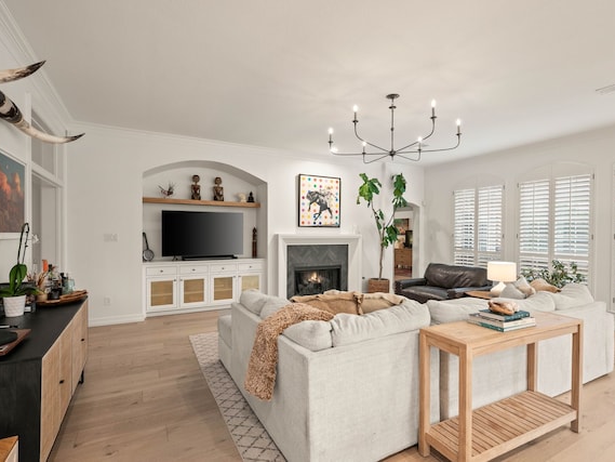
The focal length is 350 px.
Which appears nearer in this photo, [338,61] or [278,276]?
[338,61]

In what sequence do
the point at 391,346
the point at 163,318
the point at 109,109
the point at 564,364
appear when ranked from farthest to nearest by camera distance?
the point at 163,318, the point at 109,109, the point at 564,364, the point at 391,346

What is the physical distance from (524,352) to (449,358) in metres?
0.77

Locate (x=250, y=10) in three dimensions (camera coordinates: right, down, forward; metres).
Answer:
(-0.37, -1.44, 2.30)

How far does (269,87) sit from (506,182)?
4.68 meters

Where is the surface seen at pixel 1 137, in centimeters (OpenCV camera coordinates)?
(-216, -66, 255)

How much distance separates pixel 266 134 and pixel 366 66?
2504 mm

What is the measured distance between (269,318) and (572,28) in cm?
290

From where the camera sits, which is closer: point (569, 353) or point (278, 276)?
point (569, 353)

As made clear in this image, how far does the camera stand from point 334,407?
1.82 metres

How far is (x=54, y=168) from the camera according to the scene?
442cm

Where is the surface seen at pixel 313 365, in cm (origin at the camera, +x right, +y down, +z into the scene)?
(3, 68, 177)

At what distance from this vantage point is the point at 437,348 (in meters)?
2.16

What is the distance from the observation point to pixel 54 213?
458 centimetres

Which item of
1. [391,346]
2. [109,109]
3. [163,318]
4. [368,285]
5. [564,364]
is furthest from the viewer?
[368,285]

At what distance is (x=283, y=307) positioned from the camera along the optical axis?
2.35m

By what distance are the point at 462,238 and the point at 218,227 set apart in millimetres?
4653

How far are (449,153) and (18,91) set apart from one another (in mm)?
5979

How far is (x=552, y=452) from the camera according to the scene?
2063mm

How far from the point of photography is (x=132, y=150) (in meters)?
5.14

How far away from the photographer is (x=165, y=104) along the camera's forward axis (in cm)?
405

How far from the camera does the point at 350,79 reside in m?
3.28

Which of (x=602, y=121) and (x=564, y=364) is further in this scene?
(x=602, y=121)
